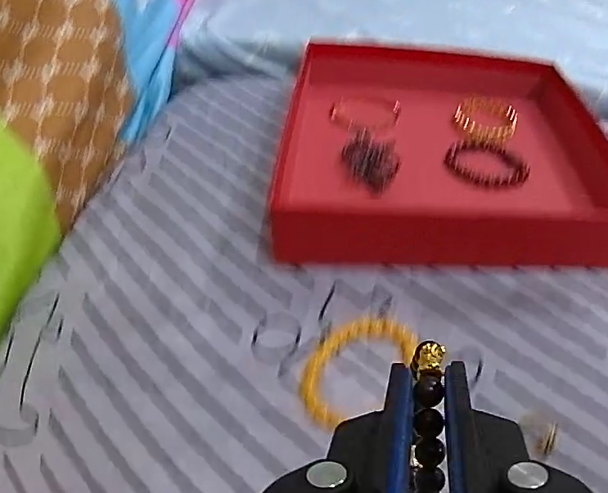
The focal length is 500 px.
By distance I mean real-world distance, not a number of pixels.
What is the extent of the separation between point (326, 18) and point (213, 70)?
0.132 metres

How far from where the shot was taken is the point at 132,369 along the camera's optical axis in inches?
10.15

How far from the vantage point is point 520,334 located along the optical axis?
263 mm

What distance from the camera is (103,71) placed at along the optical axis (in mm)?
361

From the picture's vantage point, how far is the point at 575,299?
0.909 ft

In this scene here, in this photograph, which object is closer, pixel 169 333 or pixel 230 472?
pixel 230 472

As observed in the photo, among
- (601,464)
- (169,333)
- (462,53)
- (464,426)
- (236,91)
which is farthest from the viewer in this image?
(236,91)

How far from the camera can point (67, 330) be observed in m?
0.275

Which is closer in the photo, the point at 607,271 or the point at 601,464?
the point at 601,464

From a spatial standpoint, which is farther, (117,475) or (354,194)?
(354,194)

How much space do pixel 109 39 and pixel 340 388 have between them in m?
0.319

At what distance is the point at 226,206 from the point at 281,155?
64mm

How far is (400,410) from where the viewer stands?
0.098 m

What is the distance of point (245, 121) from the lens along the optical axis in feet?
1.415

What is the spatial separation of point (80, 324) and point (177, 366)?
0.070 metres

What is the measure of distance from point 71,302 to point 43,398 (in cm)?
6.6

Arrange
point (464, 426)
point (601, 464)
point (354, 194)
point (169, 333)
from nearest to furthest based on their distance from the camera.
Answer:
point (464, 426), point (601, 464), point (169, 333), point (354, 194)

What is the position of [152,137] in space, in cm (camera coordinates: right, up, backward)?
(-13.4, 9.2, -41.8)

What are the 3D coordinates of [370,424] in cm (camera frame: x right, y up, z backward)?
(1.2, -3.5, -9.6)

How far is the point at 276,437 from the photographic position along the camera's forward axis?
23.0 centimetres

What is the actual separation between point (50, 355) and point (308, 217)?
17.1 cm

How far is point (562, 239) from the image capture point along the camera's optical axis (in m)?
0.274

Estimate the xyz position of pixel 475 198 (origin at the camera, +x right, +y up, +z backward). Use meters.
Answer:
(0.124, 0.036, -0.349)
